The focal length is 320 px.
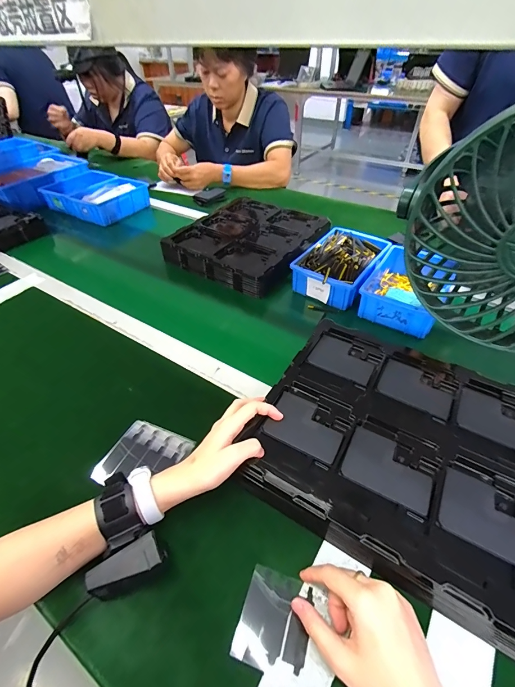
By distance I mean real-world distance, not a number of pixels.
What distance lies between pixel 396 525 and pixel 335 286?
1.327 feet

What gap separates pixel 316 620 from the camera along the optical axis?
275 millimetres

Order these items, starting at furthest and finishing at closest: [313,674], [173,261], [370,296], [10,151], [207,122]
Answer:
[207,122] → [10,151] → [173,261] → [370,296] → [313,674]

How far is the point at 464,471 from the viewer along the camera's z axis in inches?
13.66

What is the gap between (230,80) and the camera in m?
1.06

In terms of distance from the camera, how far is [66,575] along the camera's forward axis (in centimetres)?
31.2

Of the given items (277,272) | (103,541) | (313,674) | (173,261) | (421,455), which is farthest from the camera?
(173,261)

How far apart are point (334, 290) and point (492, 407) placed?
1.011 feet

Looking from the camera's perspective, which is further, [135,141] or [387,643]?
[135,141]

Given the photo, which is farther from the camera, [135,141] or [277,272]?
[135,141]

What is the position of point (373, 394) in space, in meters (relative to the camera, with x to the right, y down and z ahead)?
(0.152, 0.067, 0.423)

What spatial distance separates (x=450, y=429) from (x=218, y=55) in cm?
121.2

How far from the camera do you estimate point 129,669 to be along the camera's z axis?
278mm

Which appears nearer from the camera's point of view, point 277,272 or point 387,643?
point 387,643

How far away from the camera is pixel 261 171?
107.2 cm

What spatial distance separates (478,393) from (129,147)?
1.48 metres

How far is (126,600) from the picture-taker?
31.1 cm

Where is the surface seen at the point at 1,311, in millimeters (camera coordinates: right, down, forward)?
(-497, -62, 626)

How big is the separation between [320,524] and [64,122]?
1.66m

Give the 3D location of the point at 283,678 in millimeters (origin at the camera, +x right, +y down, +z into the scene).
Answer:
(22, 283, 272)

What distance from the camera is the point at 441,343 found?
563mm

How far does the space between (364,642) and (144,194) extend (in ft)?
3.46

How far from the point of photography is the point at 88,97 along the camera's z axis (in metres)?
1.41
